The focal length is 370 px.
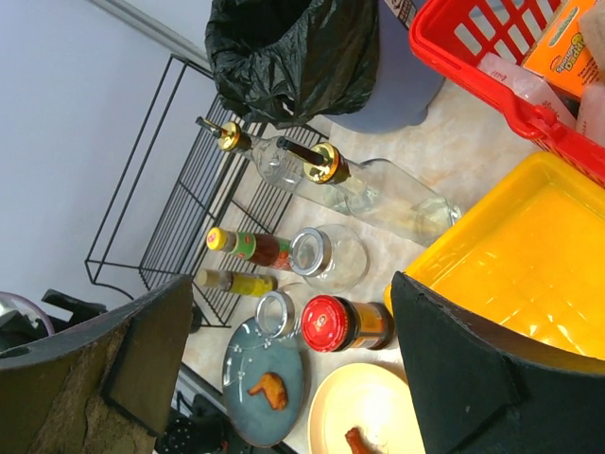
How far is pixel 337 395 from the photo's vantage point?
0.54m

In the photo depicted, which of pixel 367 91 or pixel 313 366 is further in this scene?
pixel 313 366

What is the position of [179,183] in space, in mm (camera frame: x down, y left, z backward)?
(-98, 262, -787)

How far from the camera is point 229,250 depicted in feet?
1.77

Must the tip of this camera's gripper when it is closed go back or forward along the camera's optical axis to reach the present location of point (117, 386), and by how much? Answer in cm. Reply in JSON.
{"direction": "back", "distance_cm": 6.4}

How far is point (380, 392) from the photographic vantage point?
1.644 feet

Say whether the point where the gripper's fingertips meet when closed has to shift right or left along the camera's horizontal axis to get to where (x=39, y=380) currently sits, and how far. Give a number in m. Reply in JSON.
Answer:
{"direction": "left", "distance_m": 0.039}

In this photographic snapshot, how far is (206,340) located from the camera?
2.655 feet

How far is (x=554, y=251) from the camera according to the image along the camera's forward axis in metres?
0.41

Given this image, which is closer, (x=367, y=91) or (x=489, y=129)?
(x=367, y=91)

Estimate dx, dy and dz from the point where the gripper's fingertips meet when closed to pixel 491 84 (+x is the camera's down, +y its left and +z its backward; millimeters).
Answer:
(-118, -130, -97)

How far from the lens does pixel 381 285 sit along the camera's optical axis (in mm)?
545

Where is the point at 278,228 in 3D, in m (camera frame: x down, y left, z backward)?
(-0.003, 0.047, -0.724)

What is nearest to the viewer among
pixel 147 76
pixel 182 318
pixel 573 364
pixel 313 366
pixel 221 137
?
pixel 573 364

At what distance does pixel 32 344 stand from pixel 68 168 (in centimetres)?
80.4

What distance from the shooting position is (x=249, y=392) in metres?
0.67

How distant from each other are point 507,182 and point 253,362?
51.4cm

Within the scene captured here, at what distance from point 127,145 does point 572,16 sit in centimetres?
80.7

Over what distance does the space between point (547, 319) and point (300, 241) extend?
312 millimetres

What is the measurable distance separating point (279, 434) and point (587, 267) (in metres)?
0.49

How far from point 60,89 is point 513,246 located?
2.737 feet

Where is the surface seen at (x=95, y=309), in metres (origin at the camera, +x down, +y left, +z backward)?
(0.133, 0.346, -0.612)

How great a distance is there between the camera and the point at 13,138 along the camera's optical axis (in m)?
0.68

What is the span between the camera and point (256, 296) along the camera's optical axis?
0.67 metres

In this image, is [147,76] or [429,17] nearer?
[429,17]

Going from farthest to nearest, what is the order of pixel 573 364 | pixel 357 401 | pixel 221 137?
pixel 357 401 > pixel 221 137 > pixel 573 364

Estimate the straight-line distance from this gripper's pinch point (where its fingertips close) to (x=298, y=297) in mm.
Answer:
416
